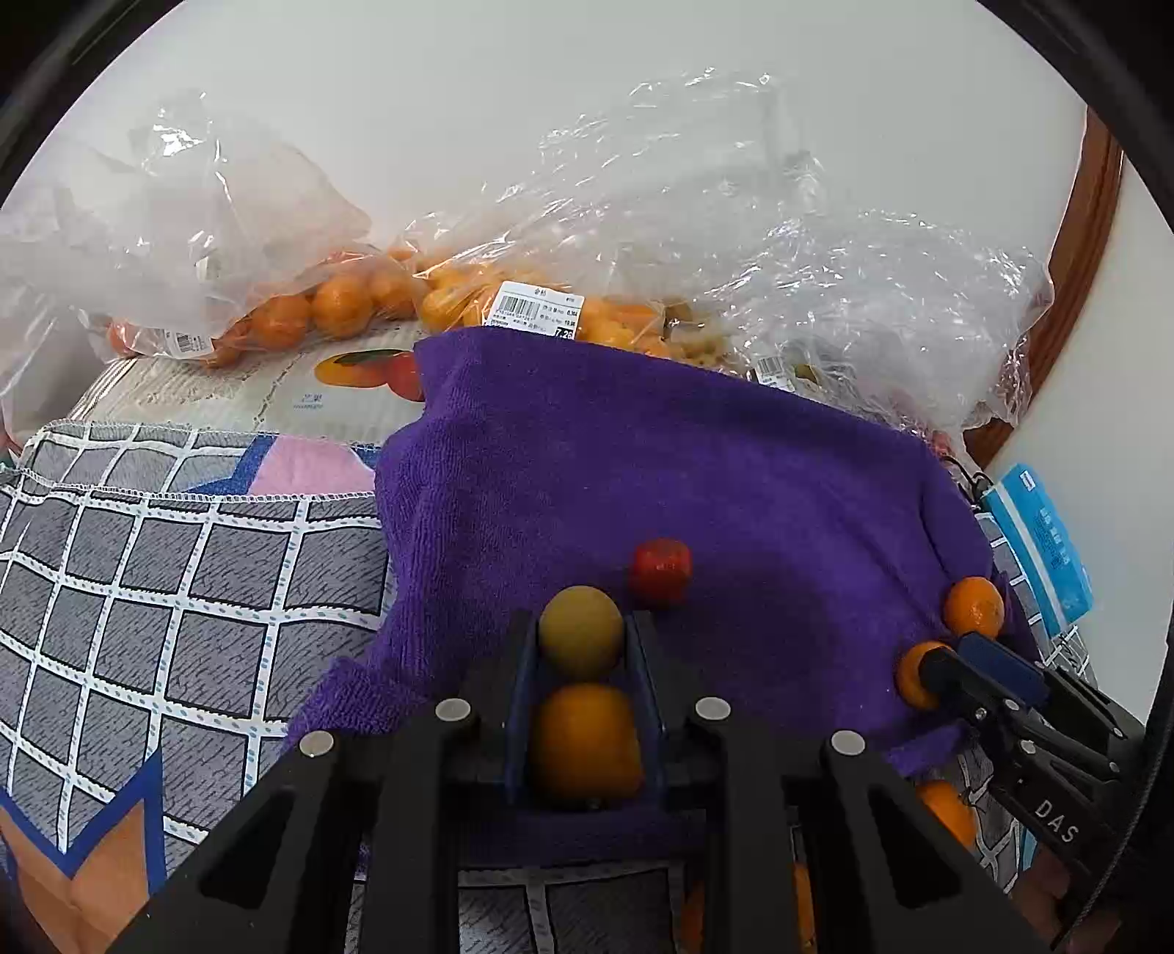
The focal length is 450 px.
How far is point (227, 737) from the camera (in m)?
0.090
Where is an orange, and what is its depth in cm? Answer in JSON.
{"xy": [583, 741], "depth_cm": 9.5}
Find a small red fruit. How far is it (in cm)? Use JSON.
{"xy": [660, 572], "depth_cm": 14.9}
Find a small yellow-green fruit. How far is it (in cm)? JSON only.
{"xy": [580, 631], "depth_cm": 11.0}
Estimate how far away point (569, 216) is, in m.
0.233
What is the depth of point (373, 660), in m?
0.090
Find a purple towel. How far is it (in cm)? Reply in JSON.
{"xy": [734, 477], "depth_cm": 22.6}
